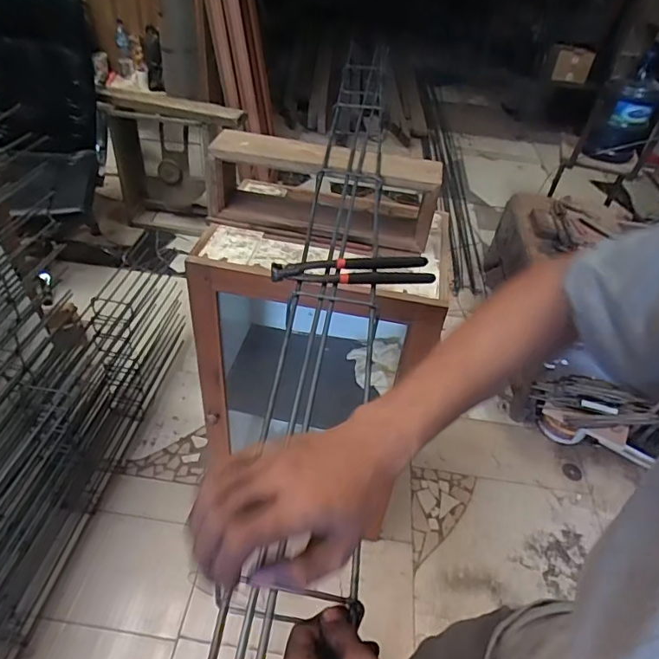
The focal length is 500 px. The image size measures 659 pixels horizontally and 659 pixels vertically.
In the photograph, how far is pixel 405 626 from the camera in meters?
1.341

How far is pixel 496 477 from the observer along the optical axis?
176.0cm

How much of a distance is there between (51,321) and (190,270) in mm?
1270

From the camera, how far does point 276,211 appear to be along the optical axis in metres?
1.062

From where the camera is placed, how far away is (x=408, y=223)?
105.6 centimetres

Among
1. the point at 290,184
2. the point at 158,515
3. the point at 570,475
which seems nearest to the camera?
the point at 290,184

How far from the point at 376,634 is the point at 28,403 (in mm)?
1114

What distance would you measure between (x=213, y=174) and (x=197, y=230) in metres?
1.862

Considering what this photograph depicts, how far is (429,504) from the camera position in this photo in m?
1.625

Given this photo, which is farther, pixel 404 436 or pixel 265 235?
pixel 265 235

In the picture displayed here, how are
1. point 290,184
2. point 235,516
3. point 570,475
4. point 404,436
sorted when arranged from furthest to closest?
point 570,475
point 290,184
point 404,436
point 235,516

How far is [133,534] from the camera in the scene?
1.473m

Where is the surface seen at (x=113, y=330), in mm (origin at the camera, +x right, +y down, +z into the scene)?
(-687, 2, 1587)

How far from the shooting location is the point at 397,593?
55.70 inches

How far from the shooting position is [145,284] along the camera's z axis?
2.538 meters

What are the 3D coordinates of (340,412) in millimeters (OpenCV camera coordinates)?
(29, 221, 1338)

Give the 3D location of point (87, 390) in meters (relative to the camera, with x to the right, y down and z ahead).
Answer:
(-0.869, 0.217, 1.786)

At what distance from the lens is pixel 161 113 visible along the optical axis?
2340 millimetres

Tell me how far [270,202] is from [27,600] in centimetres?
118.0

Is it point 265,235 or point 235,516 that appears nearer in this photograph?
point 235,516

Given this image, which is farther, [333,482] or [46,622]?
[46,622]

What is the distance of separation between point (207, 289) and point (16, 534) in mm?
916

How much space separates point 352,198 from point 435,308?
40.4 centimetres
